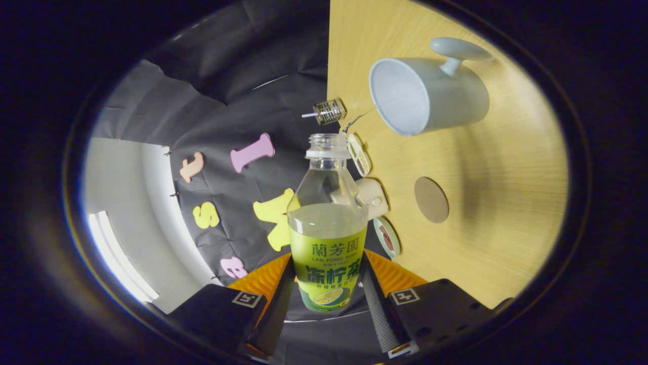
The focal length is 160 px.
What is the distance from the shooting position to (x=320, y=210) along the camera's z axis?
97mm

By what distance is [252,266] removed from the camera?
878 millimetres

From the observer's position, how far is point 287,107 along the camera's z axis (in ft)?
2.61

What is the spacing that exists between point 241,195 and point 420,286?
95.2 cm

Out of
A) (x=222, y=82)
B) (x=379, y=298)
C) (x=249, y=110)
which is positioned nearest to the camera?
(x=379, y=298)

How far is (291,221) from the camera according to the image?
102 mm

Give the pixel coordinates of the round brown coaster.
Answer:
(431,199)

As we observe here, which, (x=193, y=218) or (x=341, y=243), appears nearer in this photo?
(x=341, y=243)

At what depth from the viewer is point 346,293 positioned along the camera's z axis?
0.357 feet

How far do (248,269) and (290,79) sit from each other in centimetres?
144.2

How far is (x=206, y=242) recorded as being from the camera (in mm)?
862

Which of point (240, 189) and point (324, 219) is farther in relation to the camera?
point (240, 189)

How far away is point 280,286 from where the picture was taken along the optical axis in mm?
79

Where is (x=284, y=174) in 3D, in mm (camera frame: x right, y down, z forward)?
(-232, -67, 833)

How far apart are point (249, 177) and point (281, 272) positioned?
0.86m

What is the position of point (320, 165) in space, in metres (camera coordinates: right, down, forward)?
(-0.005, -0.015, 0.104)

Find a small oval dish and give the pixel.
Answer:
[359,154]

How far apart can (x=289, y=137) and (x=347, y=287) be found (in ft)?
2.76

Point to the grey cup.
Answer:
[430,94]

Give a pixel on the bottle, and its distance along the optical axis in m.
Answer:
[328, 223], 0.094 m

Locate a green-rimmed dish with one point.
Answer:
(387, 237)

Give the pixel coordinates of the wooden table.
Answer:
(486, 167)

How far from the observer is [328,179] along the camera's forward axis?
0.334 feet
